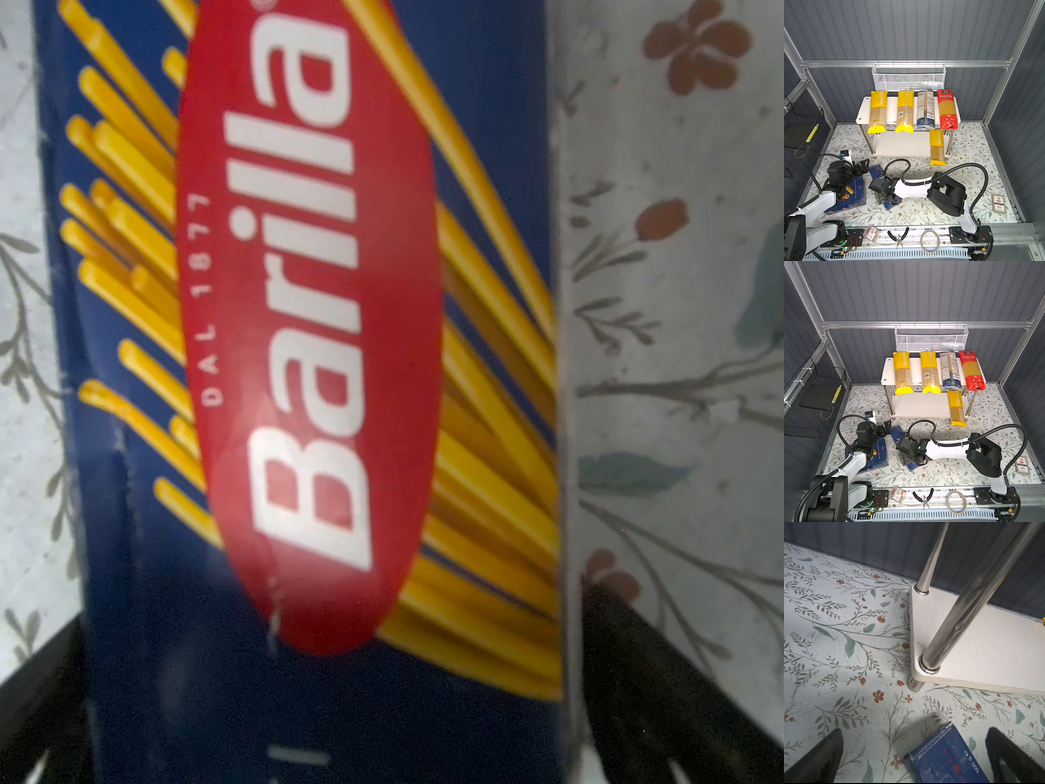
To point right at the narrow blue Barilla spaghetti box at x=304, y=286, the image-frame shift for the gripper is up.
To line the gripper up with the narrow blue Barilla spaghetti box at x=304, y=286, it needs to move 6 mm to the left.
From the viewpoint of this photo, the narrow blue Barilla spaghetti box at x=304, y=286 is 62 mm away.
